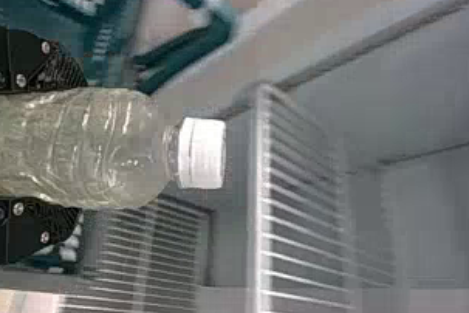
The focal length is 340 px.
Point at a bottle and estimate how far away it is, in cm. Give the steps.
Location: (78, 147)
Edges: (68, 90), (68, 205)
Span in pixels = 205 - 90 = 115 px
Physical span ≈ 4.9 cm
Depth = focal length * physical span / span in pixels = 340 * 4.9 / 115 = 14.5 cm
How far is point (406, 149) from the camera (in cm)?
51.3
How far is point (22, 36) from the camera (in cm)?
13.5
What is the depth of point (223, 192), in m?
0.759
